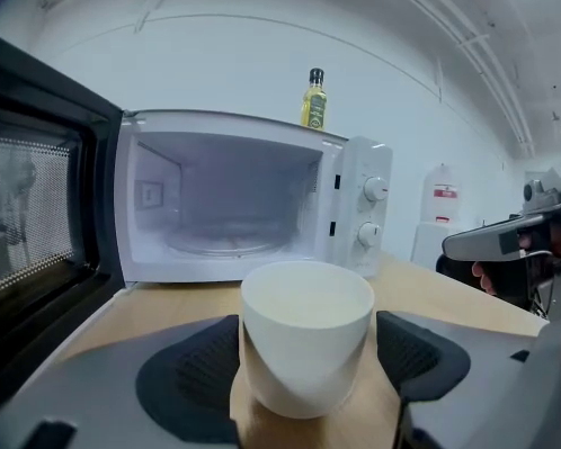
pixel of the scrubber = Not visible.
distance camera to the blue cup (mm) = Not in view.
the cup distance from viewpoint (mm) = 53
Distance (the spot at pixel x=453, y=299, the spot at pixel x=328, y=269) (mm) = 305
